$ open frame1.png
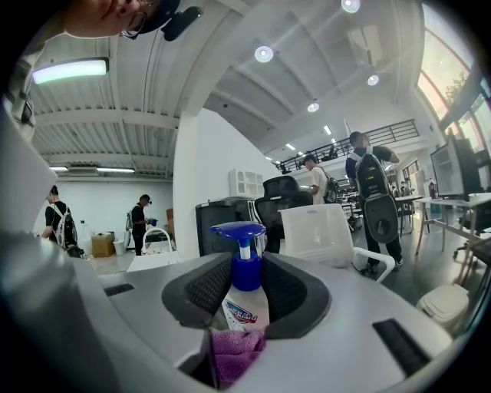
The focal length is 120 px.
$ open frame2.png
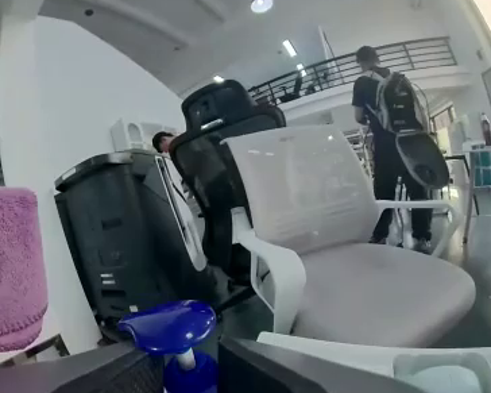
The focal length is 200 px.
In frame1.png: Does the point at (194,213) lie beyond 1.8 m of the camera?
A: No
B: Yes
A
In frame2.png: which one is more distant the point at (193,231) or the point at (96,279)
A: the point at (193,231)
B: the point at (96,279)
A
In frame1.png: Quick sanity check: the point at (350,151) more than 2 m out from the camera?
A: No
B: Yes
B
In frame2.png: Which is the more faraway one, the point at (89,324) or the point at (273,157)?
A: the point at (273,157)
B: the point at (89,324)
B
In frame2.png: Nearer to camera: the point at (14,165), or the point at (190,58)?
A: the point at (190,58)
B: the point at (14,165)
B
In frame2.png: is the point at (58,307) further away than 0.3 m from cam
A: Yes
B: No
A
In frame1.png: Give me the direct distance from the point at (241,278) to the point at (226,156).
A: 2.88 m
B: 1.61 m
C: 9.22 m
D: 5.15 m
A
